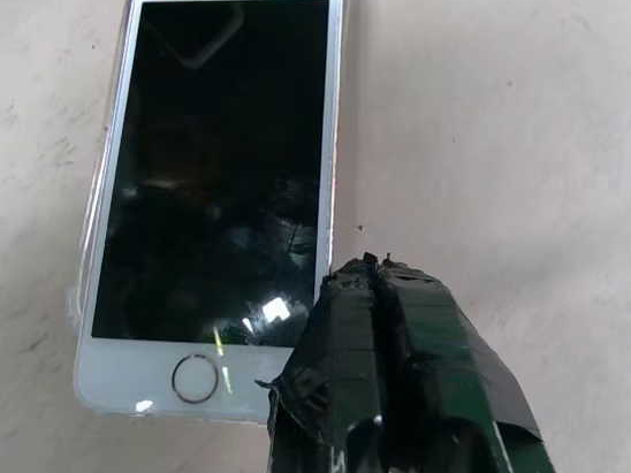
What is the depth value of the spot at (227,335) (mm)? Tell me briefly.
The distance from the camera to the spot at (227,335) is 103 millimetres.

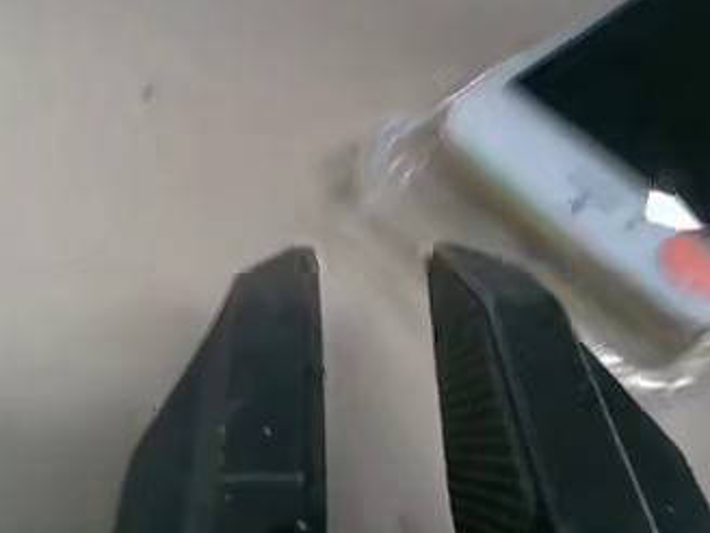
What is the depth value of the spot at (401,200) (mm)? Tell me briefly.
The distance from the camera to the spot at (401,200) is 132 millimetres.

